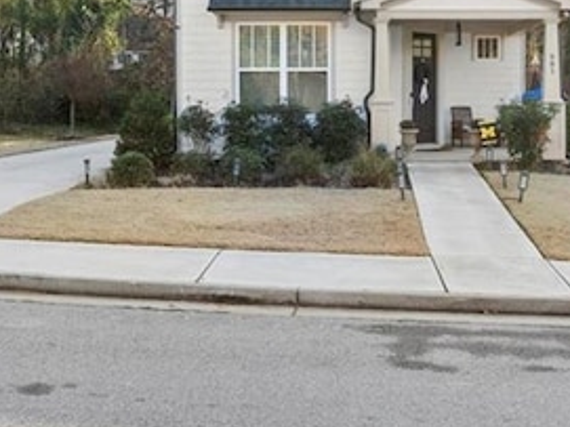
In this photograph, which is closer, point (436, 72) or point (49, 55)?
point (436, 72)

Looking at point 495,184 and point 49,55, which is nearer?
point 495,184

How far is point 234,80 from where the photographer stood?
16.0m

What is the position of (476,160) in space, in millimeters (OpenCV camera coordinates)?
(3621, -996, 15452)

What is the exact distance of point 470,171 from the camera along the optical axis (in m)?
14.6

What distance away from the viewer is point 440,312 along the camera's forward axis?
692 centimetres

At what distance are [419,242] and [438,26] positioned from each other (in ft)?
31.1

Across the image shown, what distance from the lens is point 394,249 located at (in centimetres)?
877

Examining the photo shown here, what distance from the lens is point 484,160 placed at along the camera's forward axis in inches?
604

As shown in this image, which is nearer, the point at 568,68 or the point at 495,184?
the point at 495,184

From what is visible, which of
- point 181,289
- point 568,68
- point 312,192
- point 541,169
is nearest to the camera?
point 181,289

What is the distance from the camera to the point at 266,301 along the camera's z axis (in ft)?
23.4

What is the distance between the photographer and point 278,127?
48.5 ft

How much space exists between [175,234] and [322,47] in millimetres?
7644

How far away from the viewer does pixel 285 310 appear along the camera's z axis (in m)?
6.93

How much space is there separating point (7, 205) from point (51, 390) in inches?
279

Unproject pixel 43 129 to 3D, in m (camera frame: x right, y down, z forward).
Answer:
(-8.55, -3.02, 29.80)

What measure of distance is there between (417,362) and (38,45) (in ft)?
97.9

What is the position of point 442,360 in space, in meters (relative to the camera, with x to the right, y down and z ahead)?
(1.06, 0.98, 5.58)

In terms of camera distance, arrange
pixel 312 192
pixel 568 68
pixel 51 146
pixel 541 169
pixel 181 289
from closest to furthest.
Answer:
pixel 181 289 → pixel 312 192 → pixel 541 169 → pixel 51 146 → pixel 568 68

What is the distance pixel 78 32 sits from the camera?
32164mm

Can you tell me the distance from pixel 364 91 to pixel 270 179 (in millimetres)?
3043

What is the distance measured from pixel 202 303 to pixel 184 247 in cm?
182
